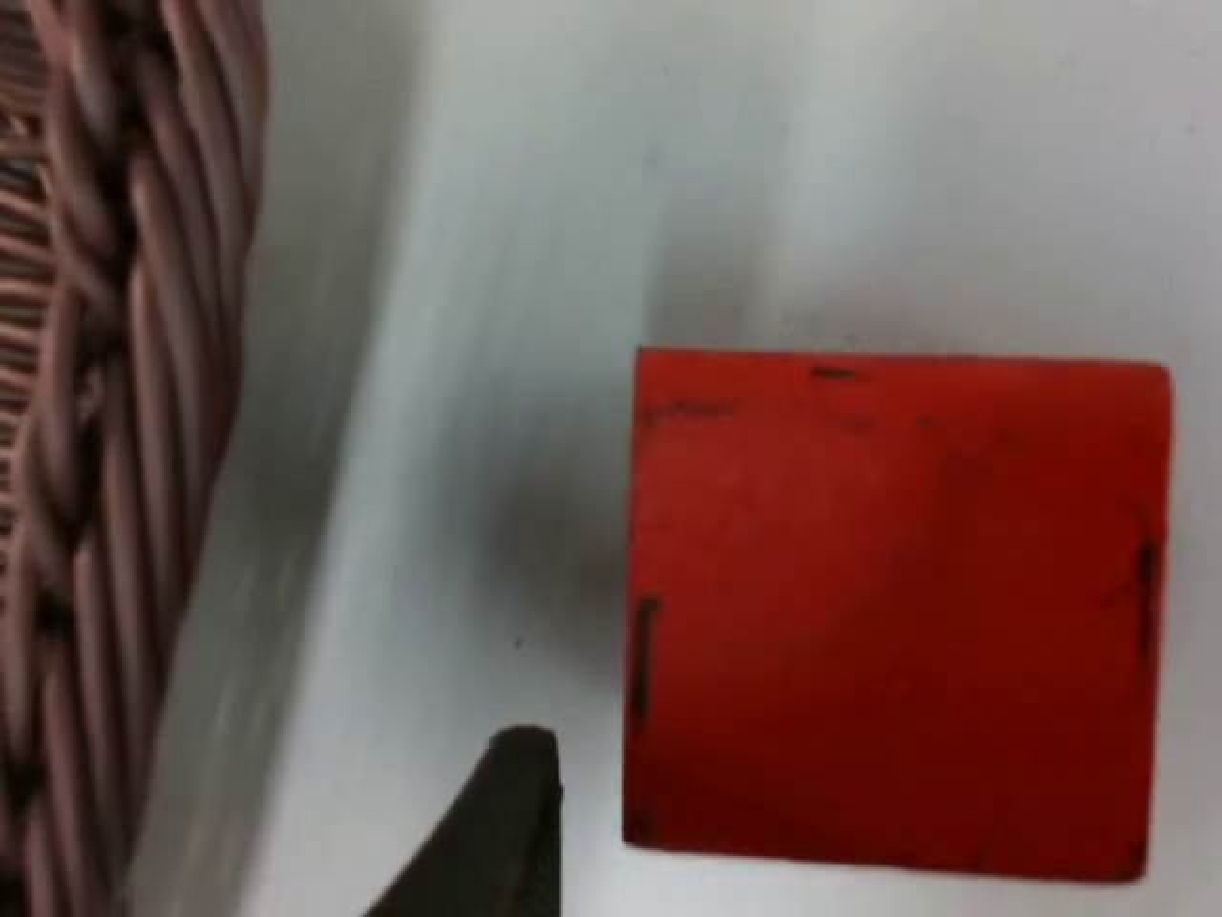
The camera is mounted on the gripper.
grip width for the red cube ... 4.9 cm
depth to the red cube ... 11.2 cm
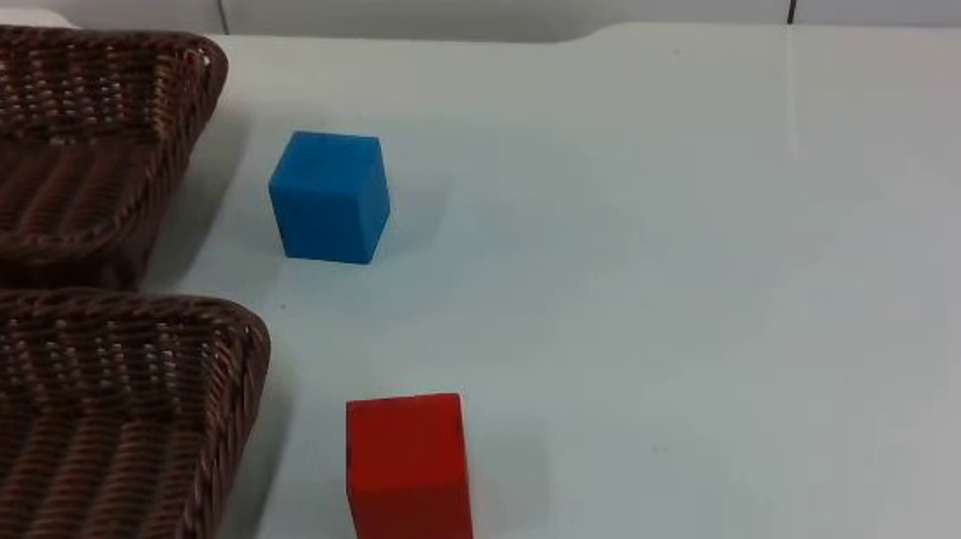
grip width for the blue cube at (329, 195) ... 6.8 cm
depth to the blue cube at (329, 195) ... 55.7 cm
